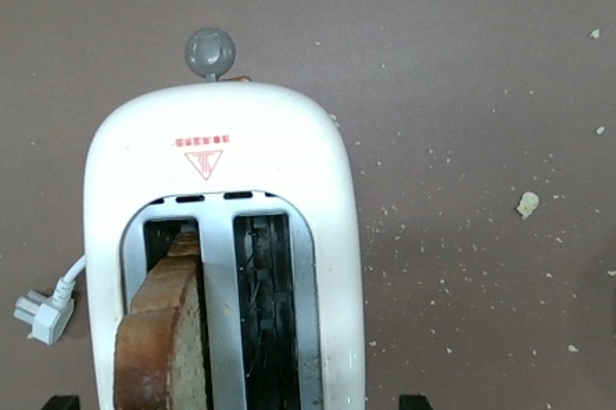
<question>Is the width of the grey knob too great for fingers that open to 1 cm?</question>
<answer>yep</answer>
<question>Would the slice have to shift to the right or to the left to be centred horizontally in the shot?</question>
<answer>right</answer>
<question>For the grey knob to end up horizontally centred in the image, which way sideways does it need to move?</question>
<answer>right</answer>
